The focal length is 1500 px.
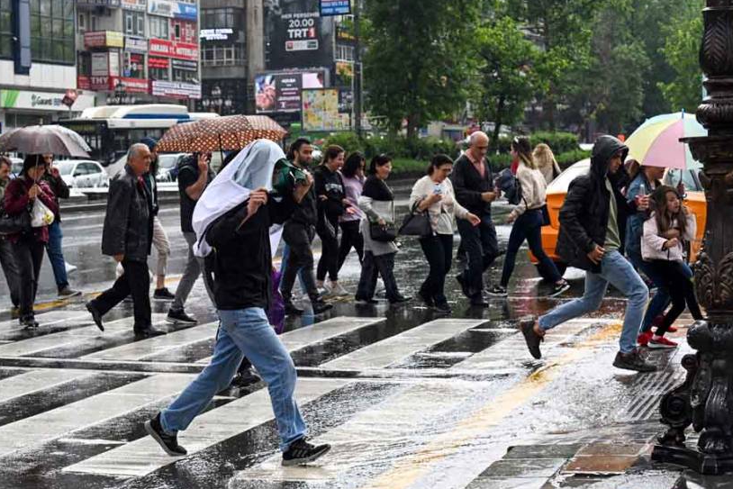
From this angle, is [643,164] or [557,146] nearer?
[643,164]

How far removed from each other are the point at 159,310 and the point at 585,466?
9.34 m

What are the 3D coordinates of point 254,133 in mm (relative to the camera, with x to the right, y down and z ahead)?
(-1027, -1015, 13725)

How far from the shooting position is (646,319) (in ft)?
40.1

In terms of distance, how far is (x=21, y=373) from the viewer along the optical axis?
1161cm

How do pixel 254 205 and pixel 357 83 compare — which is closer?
pixel 254 205

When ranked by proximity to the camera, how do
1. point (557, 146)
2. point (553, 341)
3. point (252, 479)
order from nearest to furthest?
point (252, 479), point (553, 341), point (557, 146)

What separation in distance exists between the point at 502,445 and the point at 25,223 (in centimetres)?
789

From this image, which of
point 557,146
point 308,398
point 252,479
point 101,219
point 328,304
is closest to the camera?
point 252,479

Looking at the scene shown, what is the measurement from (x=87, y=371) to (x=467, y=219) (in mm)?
5556

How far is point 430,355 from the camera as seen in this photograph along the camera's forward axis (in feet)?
40.0

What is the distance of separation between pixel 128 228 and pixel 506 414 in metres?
5.39

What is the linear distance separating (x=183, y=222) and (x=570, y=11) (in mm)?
54962

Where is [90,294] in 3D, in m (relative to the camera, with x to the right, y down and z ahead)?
(-3.30, 0.59, 17.87)

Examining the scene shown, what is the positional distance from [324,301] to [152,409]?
20.4 ft

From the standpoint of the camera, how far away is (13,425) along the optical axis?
9.46 m

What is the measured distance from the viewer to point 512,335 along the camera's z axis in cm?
1339

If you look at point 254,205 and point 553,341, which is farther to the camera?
point 553,341

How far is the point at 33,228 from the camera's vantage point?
49.8ft

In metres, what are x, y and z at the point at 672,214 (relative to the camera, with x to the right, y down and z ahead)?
(2.48, -0.24, 12.19)

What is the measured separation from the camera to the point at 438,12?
52718mm

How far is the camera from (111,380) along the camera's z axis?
36.8ft

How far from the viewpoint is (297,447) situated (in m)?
8.04
